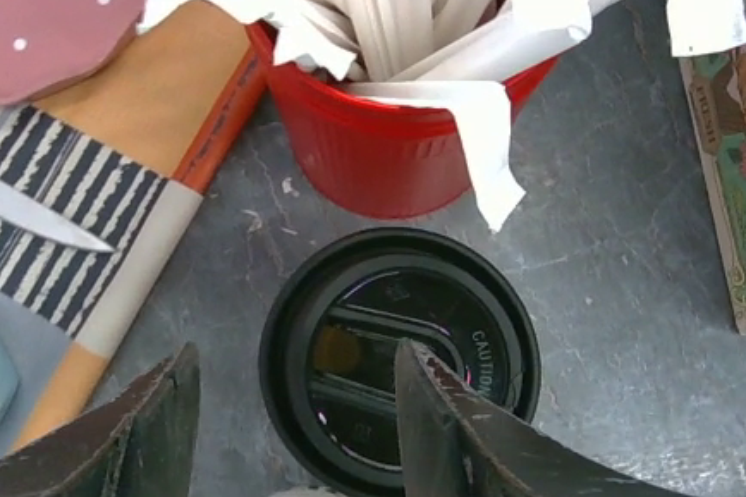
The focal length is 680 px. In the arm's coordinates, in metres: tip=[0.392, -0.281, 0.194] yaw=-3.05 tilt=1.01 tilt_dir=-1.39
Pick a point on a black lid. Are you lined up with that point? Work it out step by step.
Black lid: at (385, 286)
Spot straight below the gripper: (328, 359)
Gap right in the picture ≈ 0.018 m
Gap up in the picture ≈ 0.022 m
Picture right, in the arm's axes = (cos(yaw), sin(yaw)) = (cos(-3.05), sin(-3.05)) = (-0.996, -0.091)
Picture up, in the arm's axes = (-sin(yaw), cos(yaw)) = (0.091, -0.996)
Move = gap right × picture right + gap up × picture up = 0.018 × (-0.996, -0.091) + 0.022 × (0.091, -0.996) = (-0.016, -0.024) m
Goal = tip + move = (0.392, -0.281) + (-0.016, -0.024) = (0.376, -0.305) m
Length of the move = √((-0.016)² + (-0.024)²) = 0.029 m
Lined up (within 0.02 m)? 0.029 ≥ 0.02, so no
